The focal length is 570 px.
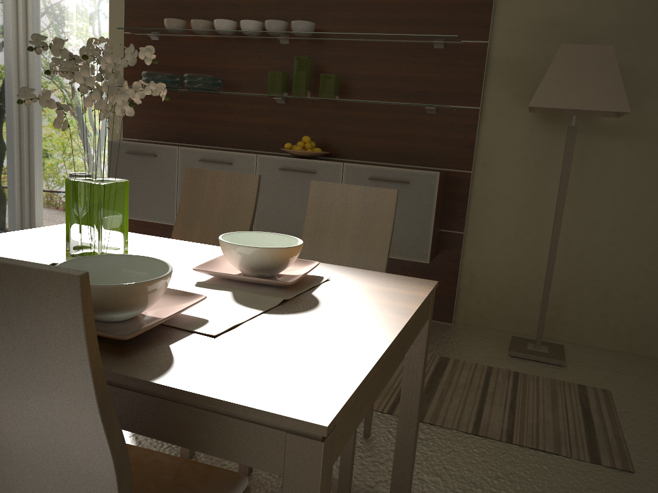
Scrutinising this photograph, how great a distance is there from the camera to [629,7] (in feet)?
10.9

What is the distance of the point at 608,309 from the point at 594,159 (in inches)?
37.1

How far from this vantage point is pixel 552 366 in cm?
330

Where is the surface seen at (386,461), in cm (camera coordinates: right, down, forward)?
(22, 82, 218)

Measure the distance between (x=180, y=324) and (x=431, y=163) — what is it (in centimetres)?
290

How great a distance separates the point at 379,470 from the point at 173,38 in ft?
11.5

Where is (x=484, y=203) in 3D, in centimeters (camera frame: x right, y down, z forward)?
(102, -29, 378)

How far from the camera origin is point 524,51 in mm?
3556

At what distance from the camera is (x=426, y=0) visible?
3.67 meters

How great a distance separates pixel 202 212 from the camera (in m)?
2.42

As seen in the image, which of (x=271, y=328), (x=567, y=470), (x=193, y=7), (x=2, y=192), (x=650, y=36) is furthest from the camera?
(x=2, y=192)

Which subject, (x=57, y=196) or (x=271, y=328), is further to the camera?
(x=57, y=196)

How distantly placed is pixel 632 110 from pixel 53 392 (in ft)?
11.7

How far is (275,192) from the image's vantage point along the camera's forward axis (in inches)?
152

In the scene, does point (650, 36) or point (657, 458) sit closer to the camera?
point (657, 458)

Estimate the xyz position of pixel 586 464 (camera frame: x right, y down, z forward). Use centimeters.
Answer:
(102, 87, 228)

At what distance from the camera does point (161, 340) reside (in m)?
1.09

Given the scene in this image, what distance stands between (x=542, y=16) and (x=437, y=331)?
206 cm

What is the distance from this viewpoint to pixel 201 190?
2.44 metres

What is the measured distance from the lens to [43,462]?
82cm

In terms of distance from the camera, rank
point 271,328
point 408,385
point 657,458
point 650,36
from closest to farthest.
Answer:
point 271,328 → point 408,385 → point 657,458 → point 650,36

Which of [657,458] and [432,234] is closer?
[657,458]

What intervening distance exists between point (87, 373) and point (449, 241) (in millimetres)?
3339
